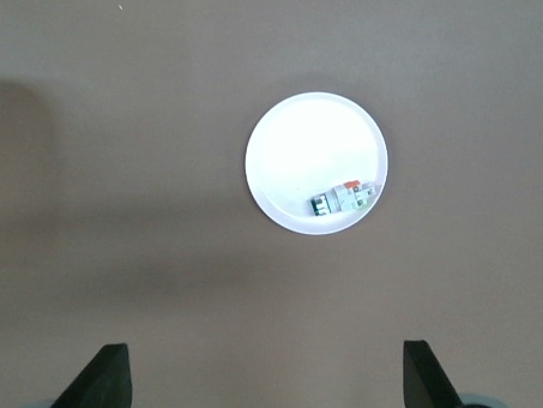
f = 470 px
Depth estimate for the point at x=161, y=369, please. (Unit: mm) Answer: 674
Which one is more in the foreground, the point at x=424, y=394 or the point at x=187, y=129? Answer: point at x=424, y=394
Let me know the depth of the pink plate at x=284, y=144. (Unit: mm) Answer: 605
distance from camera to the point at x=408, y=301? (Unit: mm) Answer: 644
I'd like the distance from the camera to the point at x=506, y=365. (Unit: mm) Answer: 655
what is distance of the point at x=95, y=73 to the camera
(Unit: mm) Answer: 606
